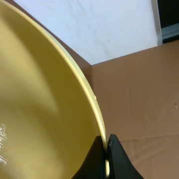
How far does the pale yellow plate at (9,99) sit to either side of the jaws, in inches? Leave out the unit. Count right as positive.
-3.1

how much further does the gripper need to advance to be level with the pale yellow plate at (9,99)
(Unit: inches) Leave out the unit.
1.9

